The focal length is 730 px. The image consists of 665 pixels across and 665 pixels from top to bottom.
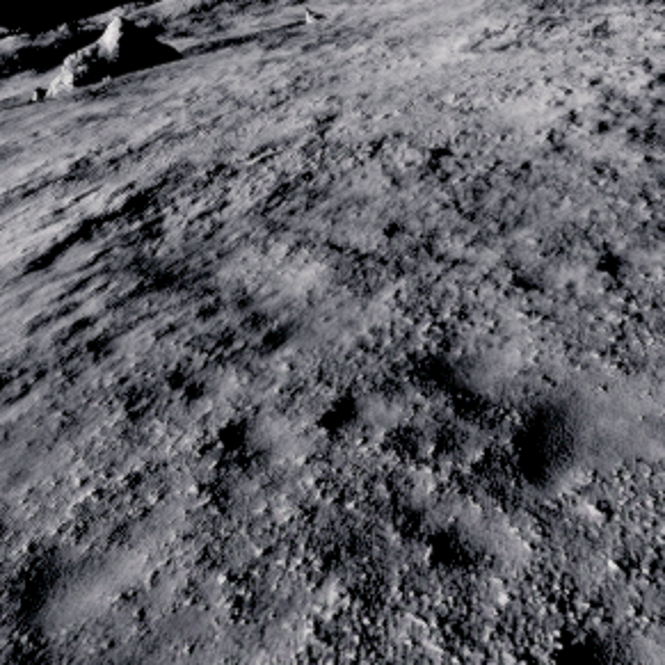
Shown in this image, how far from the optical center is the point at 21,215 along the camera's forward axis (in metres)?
22.0

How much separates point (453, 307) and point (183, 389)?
3.30m

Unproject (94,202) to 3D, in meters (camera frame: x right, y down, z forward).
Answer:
(-6.61, -3.52, 21.01)

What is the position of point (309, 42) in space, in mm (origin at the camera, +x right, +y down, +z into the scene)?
(-1562, -20095, 54034)

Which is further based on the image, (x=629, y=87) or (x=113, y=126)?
(x=113, y=126)

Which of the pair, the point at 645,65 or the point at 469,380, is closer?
the point at 469,380

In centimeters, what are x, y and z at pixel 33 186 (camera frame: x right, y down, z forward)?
(-1057, -504, 2679)

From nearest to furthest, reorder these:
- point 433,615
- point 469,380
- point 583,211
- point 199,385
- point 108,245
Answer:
1. point 433,615
2. point 469,380
3. point 199,385
4. point 583,211
5. point 108,245

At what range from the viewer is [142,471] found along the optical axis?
668 cm

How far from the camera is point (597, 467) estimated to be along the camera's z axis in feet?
17.7

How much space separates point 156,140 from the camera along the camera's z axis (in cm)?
2915

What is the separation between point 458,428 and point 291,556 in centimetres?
198

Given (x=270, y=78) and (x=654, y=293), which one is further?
(x=270, y=78)

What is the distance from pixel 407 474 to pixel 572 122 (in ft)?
39.0

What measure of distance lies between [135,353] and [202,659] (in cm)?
585

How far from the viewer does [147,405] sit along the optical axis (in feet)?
26.4

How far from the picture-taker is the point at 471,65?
2567cm

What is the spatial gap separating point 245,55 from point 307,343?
2130 inches

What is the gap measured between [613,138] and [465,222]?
4.12 metres

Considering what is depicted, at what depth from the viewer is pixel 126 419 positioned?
25.6 feet

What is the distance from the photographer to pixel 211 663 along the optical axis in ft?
14.1

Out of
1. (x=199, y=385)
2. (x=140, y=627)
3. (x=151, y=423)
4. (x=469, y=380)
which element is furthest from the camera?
(x=199, y=385)

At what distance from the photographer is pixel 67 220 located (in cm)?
1967
